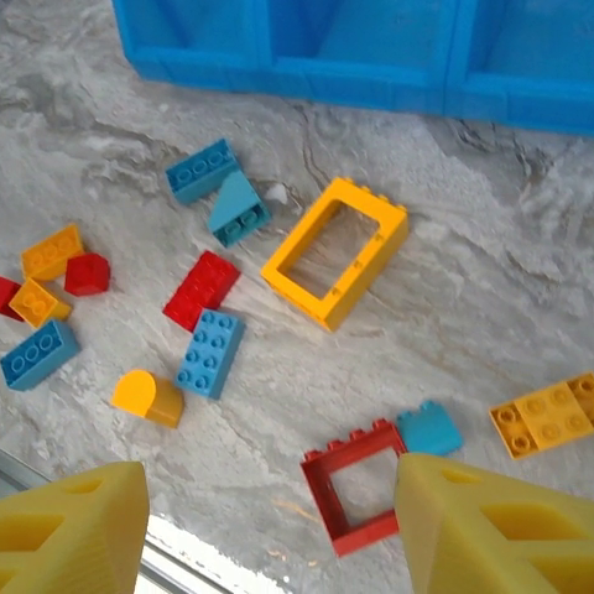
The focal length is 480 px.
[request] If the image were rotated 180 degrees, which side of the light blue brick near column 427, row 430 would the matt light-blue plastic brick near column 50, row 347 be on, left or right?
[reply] right
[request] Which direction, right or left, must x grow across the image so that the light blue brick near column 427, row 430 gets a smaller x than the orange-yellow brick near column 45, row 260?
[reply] left
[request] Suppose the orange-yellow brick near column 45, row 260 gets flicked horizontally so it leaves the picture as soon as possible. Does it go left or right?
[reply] left
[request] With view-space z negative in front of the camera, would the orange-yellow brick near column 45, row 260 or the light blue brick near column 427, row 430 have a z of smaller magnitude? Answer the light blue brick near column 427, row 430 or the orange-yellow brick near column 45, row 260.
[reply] the light blue brick
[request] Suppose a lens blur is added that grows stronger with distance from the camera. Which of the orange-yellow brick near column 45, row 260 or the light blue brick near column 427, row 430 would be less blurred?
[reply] the light blue brick
